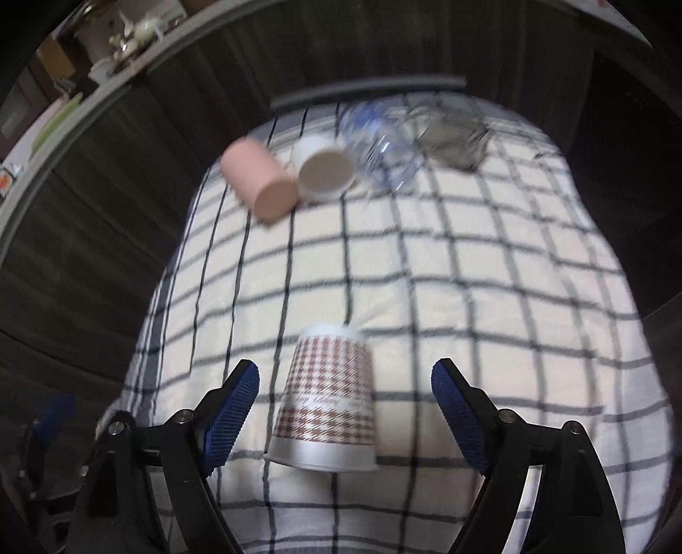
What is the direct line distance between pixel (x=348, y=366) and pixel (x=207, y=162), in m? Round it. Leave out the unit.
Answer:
1.04
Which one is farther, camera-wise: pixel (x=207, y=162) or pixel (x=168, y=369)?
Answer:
pixel (x=207, y=162)
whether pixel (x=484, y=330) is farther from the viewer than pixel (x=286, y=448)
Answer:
yes
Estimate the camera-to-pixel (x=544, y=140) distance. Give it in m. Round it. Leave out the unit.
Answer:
0.26
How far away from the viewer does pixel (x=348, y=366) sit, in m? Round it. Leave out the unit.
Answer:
0.16
